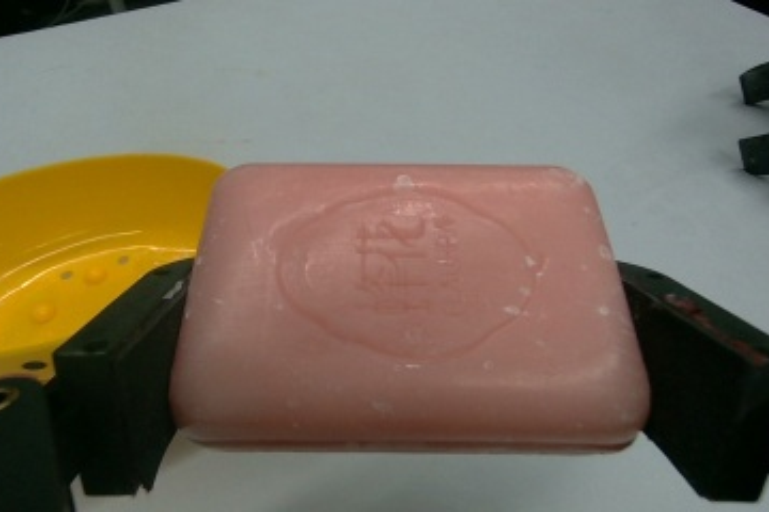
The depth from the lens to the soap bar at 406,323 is 6.7 centimeters.
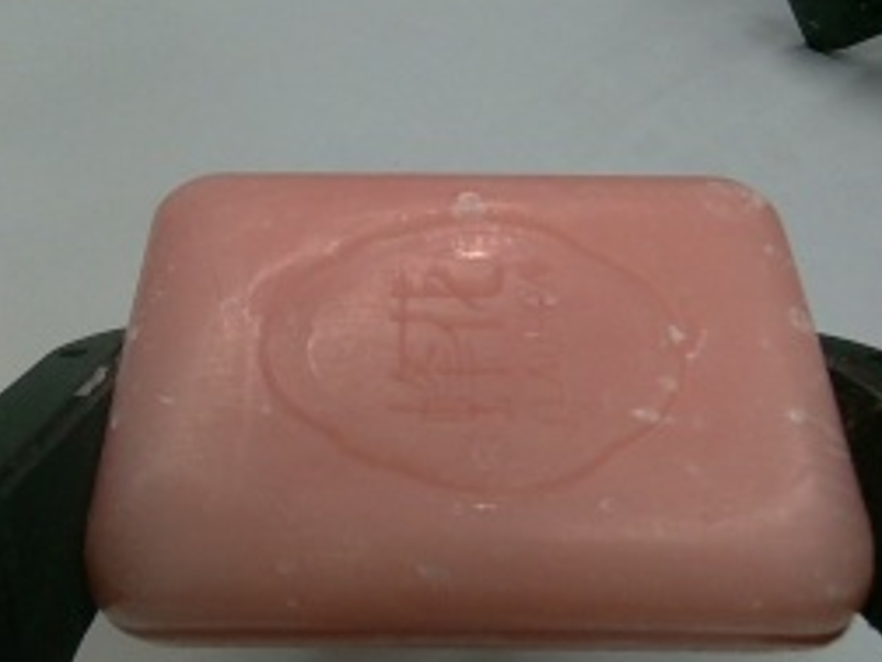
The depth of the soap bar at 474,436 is 6.7 centimeters.
